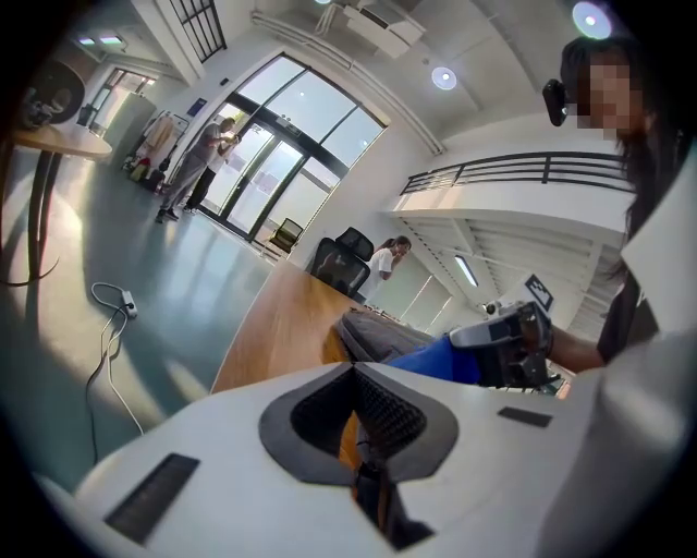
Which is farther out, the spot at pixel (x=289, y=291) or the spot at pixel (x=301, y=165)?

The spot at pixel (x=301, y=165)

Which is farther out, the spot at pixel (x=253, y=215) or the spot at pixel (x=334, y=359)?

The spot at pixel (x=253, y=215)

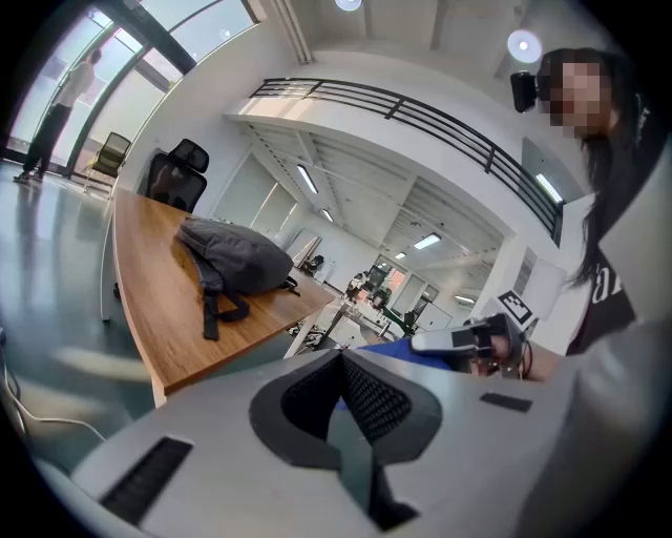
Which is farther out, the spot at pixel (x=270, y=181) or the spot at pixel (x=202, y=260)?

The spot at pixel (x=270, y=181)

Which is farther out, the spot at pixel (x=330, y=245) or the spot at pixel (x=438, y=233)?

The spot at pixel (x=330, y=245)

